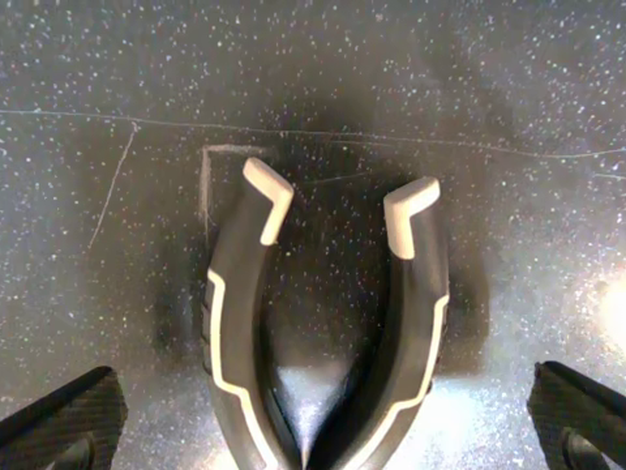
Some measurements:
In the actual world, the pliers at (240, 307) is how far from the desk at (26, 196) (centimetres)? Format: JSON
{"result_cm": 6.0}
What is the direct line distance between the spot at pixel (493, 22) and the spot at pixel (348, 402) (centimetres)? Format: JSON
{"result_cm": 10.4}
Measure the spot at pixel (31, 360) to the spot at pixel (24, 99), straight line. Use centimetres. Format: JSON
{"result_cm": 6.6}
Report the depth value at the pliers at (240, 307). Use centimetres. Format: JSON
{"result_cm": 9.4}
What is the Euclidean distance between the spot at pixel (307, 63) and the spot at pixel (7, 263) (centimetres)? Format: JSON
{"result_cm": 8.9}
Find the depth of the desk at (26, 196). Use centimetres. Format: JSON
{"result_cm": 10.3}
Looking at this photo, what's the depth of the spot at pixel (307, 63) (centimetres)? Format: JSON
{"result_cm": 10.0}
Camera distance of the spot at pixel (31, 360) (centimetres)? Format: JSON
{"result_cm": 11.1}
